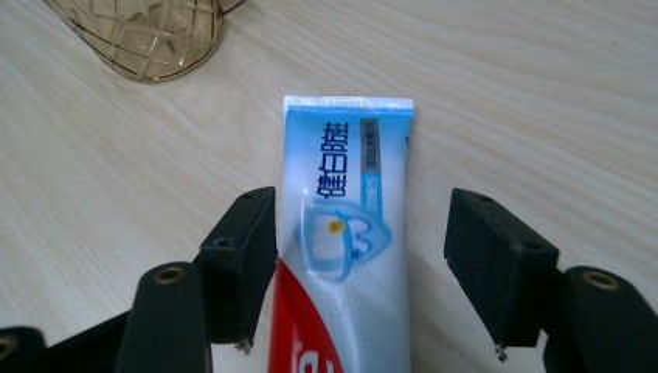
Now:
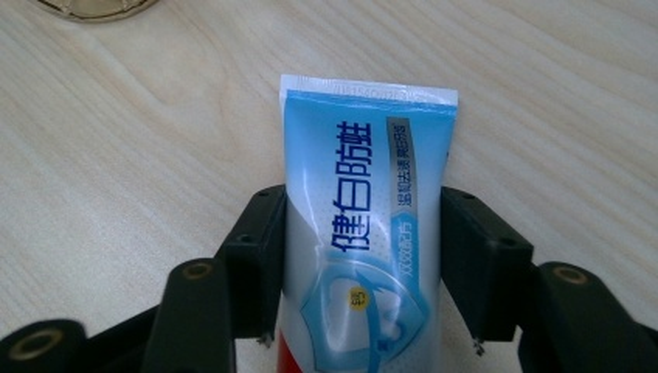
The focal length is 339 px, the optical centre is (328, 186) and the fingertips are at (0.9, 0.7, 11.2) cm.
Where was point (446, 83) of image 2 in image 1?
[404, 96]
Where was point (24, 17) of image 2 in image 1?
[112, 84]
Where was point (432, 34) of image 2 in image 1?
[392, 67]
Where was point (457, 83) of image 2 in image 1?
[413, 97]
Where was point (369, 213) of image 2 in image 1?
[345, 173]
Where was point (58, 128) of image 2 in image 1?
[127, 148]
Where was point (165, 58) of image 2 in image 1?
[203, 99]
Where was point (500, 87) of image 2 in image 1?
[446, 96]
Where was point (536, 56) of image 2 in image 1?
[472, 74]
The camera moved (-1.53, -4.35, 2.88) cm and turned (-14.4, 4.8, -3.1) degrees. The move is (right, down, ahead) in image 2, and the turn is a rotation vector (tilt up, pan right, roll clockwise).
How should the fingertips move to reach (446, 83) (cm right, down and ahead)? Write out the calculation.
Same point in image 1: (404, 96)
Lens distortion: small
Corrected for the turn = (404, 96) rotated by (14.4, -4.8, 3.1) degrees = (388, 3)
Parallax in y = 3 - 83 = -80 px
Pixels from centre = 3 - 186 = -183 px
Depth = (focal length · move down - pixels from centre · move ahead) / parallax = (339 · (-4.35) - (-183) · 2.88) / (-80) = (-1474.65 - (-527.04)) / (-80) = -947.61 / (-80) = 11.8 cm
Right of the camera = (x - centre x) · depth / focal length = (446 - 328) · 11.8 / 339 = 4.1 cm
Down from the camera = (y - centre y) · depth / focal length = (83 - 186) · 11.8 / 339 = -3.6 cm
From the fingertips = (right, down, depth) - fingertips = (4.1, -3.6, 11.8) - (0.9, 0.7, 11.2) = (3.2, -4.3, 0.6) cm
Between the fingers? no
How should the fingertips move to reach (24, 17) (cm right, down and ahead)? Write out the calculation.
Same point in image 1: (112, 84)
Lens distortion: small
Corrected for the turn = (112, 84) rotated by (14.4, -4.8, 3.1) degrees = (47, -45)
Parallax in y = -45 - 17 = -62 px
Pixels from centre = -45 - 186 = -231 px
Depth = (focal length · move down - pixels from centre · move ahead) / parallax = (339 · (-4.35) - (-231) · 2.88) / (-62) = (-1474.65 - (-665.28)) / (-62) = -809.37 / (-62) = 13.1 cm
Right of the camera = (x - centre x) · depth / focal length = (24 - 328) · 13.1 / 339 = -11.7 cm
Down from the camera = (y - centre y) · depth / focal length = (17 - 186) · 13.1 / 339 = -6.5 cm
From the fingertips = (right, down, depth) - fingertips = (-11.7, -6.5, 13.1) - (0.9, 0.7, 11.2) = (-12.6, -7.2, 1.9) cm
Between the fingers? no
